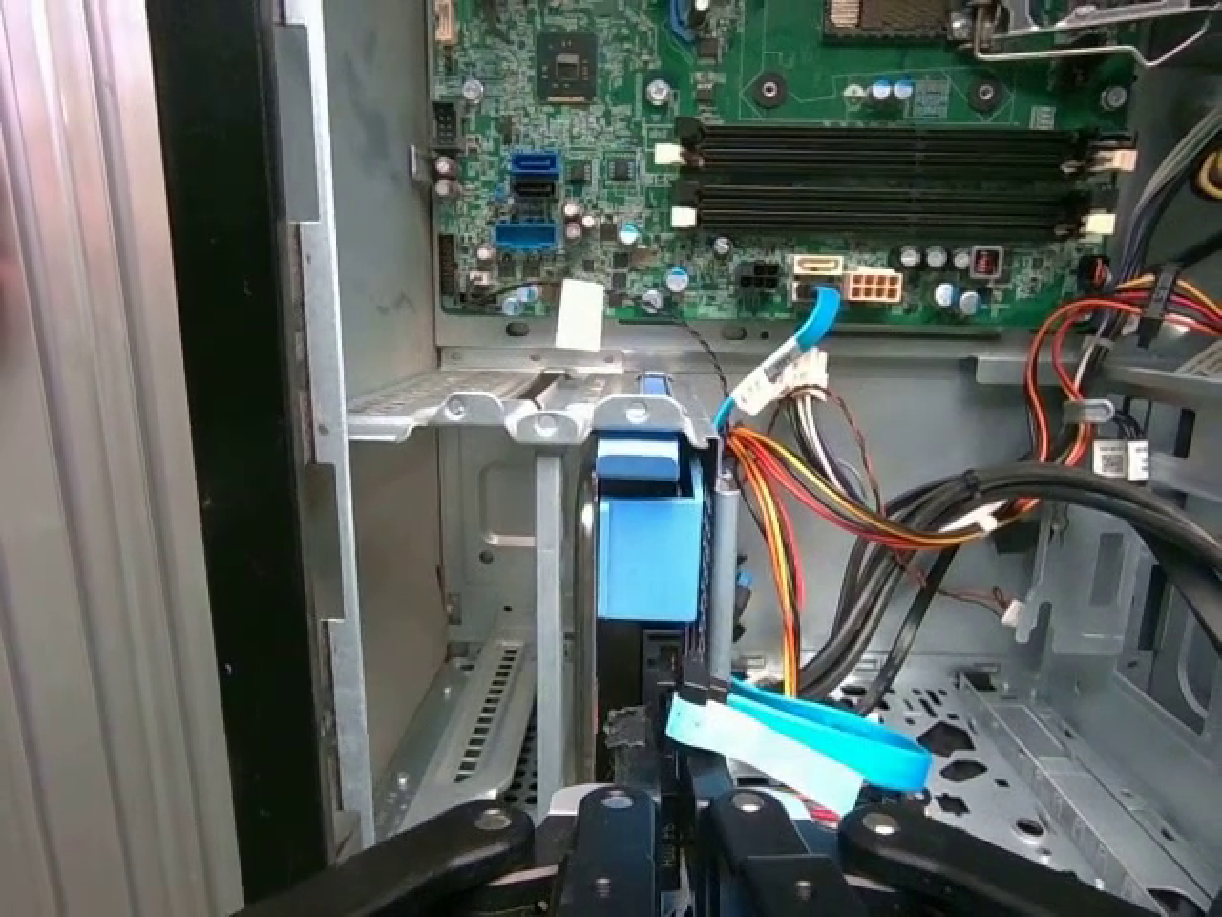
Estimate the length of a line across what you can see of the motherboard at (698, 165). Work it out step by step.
Real span ≈ 23.8 cm
Edge pixels: (432, 165), (1131, 165)
Span in pixels = 1131 − 432 = 699 px
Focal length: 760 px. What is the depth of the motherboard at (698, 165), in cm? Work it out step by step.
Distance = focal length × real span ÷ span in pixels = 760 × 23.8 ÷ 699 = 25.9 cm
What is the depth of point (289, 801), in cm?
15.4
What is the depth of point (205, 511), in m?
0.14
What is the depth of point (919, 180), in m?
0.27
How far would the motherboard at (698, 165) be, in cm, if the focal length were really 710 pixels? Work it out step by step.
Distance = focal length × real span ÷ span in pixels = 710 × 23.8 ÷ 699 = 24.2 cm
